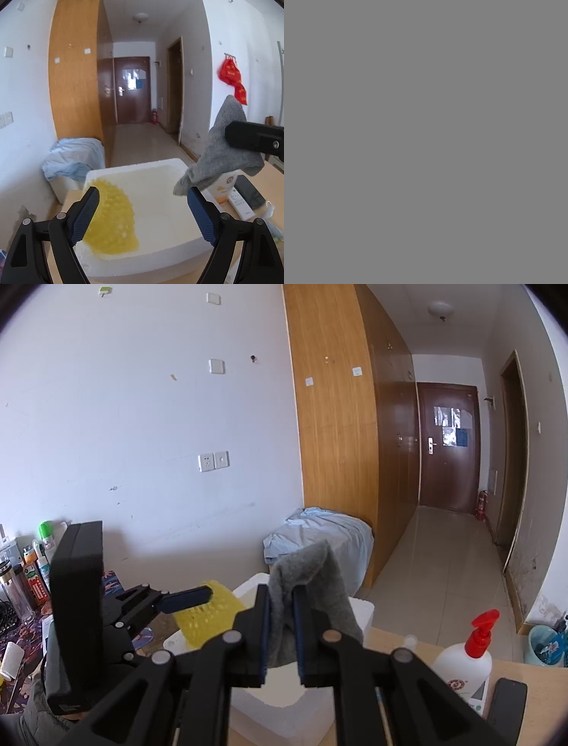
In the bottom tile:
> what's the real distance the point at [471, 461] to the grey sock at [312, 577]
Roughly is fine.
approx 3.9 metres
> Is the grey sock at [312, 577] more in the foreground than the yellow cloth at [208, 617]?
yep
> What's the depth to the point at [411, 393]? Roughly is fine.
It's roughly 2.5 metres from the lens.
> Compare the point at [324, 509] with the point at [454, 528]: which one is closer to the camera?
The point at [324, 509] sits closer.
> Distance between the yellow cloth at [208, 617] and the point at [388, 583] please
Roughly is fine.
About 1.8 metres, straight-line.
